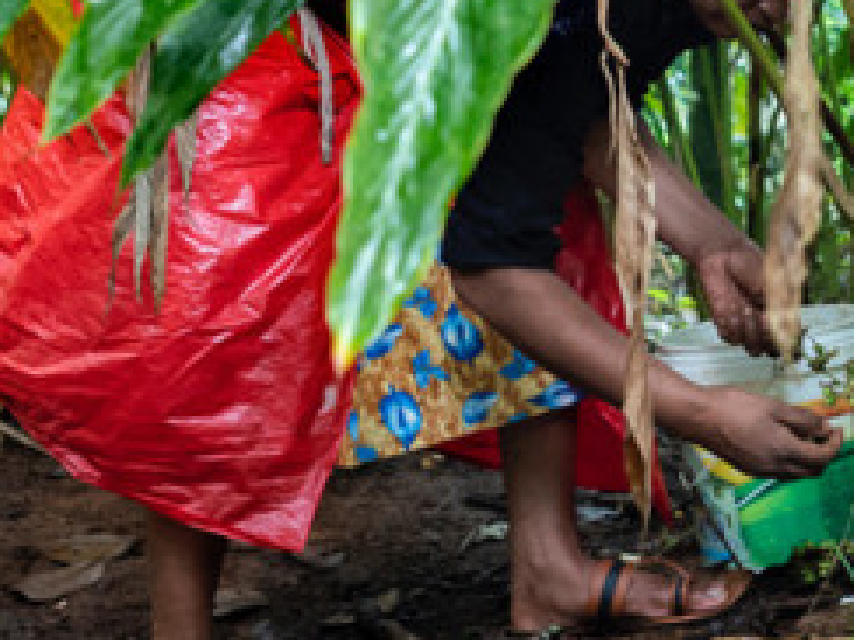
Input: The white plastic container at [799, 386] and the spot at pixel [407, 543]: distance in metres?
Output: 0.75 m
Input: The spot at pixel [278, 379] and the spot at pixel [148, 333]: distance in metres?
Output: 0.15 m
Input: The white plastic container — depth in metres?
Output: 2.91 m
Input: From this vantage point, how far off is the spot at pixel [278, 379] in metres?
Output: 2.73 m
